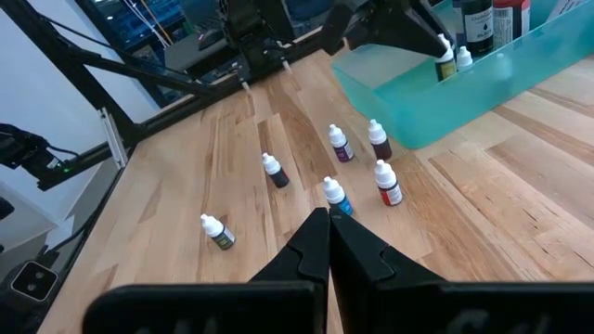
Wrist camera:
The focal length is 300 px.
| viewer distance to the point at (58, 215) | 2.462 metres |
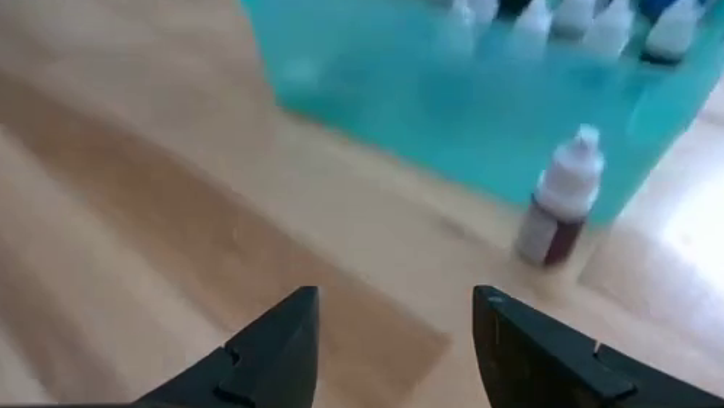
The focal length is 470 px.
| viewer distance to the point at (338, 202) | 0.190 metres |
